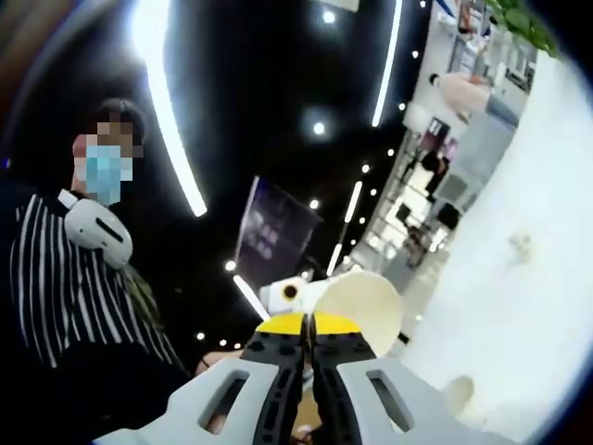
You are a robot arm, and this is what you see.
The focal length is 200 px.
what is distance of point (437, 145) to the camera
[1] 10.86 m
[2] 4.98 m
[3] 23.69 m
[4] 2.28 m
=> 4
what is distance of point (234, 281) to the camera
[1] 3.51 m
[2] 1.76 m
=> 1
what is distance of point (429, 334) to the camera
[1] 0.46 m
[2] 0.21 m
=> 1
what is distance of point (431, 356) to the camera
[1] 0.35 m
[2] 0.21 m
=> 1
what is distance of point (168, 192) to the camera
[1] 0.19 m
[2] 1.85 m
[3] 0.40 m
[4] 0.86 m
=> 2
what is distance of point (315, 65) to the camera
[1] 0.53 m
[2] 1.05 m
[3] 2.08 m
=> 3
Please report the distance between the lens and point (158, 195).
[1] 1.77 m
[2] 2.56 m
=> 1
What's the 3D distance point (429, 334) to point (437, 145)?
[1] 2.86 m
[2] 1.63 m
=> 1
